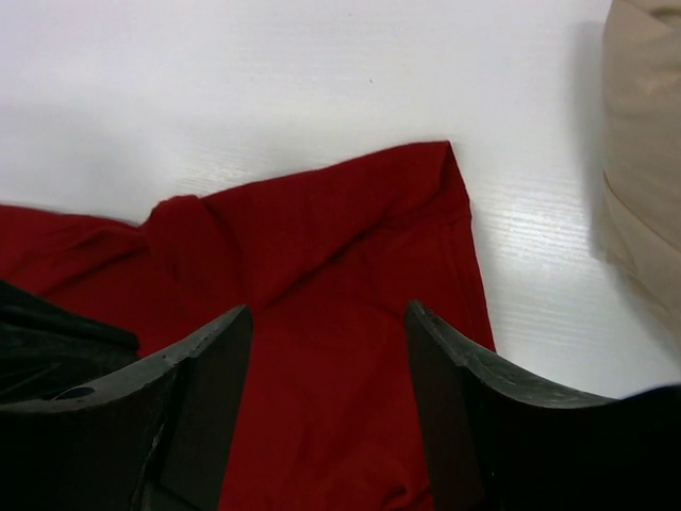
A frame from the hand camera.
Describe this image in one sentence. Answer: A wrist-camera view shows black gripper fingers over a dark red cloth on a white surface, with beige fabric-like material at the right and something black at the left edge.
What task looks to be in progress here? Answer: The gripper seems to be handling cloth, possibly to fold or arrange it.
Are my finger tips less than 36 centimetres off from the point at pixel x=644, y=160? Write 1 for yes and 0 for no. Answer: 1
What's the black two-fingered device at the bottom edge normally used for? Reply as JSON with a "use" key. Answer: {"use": "gripping and holding objects"}
